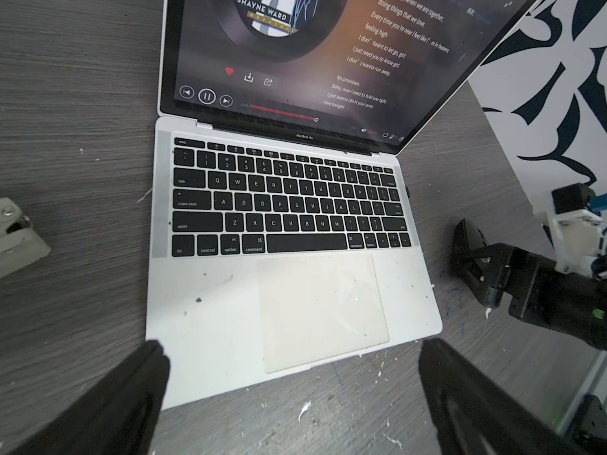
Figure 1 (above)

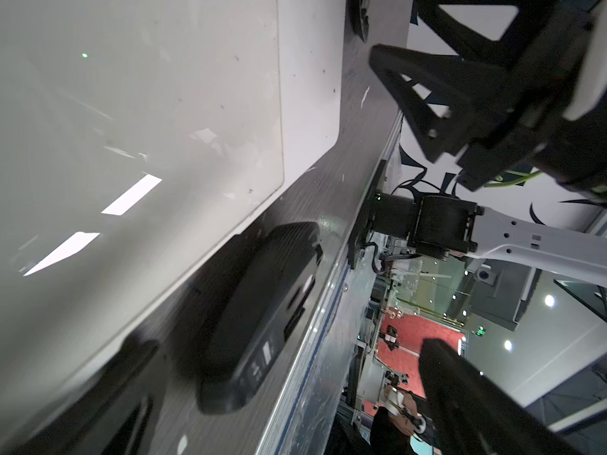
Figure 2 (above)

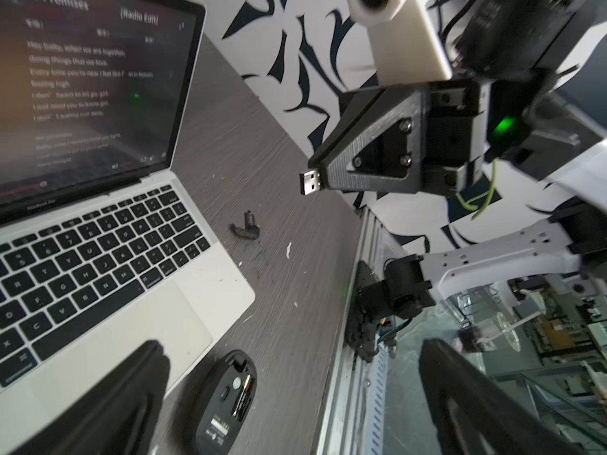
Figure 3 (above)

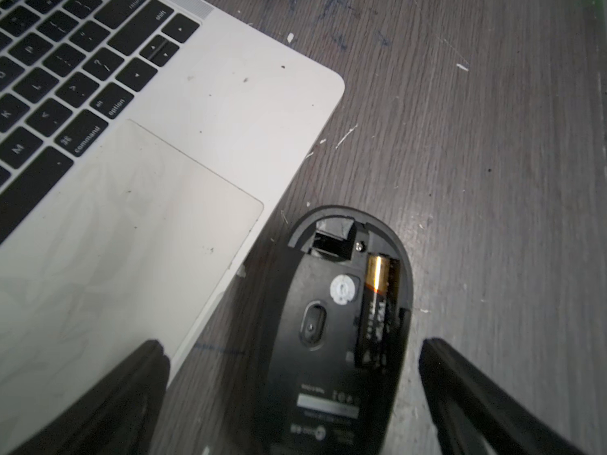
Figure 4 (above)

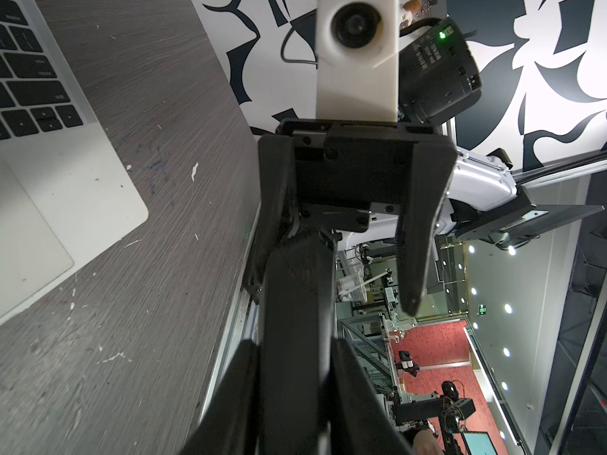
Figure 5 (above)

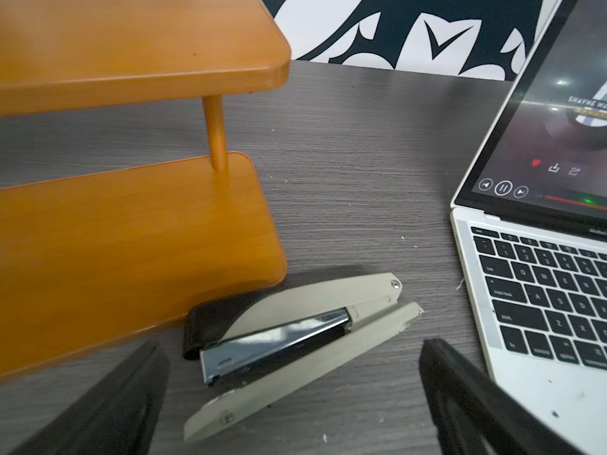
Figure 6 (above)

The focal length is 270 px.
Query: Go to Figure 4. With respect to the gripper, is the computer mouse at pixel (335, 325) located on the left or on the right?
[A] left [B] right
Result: [B] right
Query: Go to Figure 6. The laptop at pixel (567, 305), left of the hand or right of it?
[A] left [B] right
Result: [B] right
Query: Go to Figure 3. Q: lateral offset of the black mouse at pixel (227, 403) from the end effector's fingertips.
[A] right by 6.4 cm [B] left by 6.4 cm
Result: [B] left by 6.4 cm
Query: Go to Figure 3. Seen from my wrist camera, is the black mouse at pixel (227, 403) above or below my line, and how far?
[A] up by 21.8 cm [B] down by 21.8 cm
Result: [B] down by 21.8 cm
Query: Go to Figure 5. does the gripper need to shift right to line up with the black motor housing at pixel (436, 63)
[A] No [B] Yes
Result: [B] Yes
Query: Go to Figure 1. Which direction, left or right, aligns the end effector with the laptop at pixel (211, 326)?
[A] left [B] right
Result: [A] left
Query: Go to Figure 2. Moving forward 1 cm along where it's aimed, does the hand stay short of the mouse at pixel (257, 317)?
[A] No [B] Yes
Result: [B] Yes
